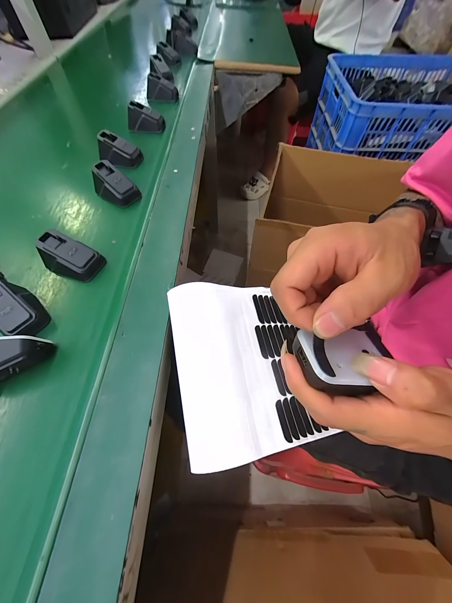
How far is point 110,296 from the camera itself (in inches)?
11.17

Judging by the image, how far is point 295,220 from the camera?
0.92m

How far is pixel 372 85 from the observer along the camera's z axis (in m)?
0.75

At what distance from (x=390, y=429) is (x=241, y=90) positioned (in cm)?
92.1

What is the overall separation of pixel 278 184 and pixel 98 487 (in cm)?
87.3

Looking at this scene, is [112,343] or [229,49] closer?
[112,343]

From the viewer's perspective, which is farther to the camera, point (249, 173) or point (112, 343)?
point (249, 173)

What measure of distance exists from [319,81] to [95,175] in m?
1.19

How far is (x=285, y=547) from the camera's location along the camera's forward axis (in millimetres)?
470

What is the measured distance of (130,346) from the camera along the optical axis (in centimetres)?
24.3

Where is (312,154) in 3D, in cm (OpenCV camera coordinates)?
(26.1, -44.4, 71.4)

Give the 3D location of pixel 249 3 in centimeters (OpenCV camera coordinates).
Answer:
(10.2, -128.0, 101.3)

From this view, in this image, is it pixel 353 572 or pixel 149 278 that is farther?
pixel 353 572

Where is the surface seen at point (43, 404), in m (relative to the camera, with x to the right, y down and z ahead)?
(-0.172, 0.097, 0.223)

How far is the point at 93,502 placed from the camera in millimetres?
185

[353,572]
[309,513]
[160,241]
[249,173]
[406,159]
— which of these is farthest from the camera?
[249,173]

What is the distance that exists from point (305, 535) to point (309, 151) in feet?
3.21

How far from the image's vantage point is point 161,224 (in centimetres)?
33.5

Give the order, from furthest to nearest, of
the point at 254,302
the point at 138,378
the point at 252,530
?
the point at 252,530
the point at 254,302
the point at 138,378

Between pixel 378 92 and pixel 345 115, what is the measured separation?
0.19 meters

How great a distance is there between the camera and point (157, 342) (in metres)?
0.25

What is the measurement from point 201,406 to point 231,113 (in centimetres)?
90.1

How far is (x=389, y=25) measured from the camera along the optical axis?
971 mm
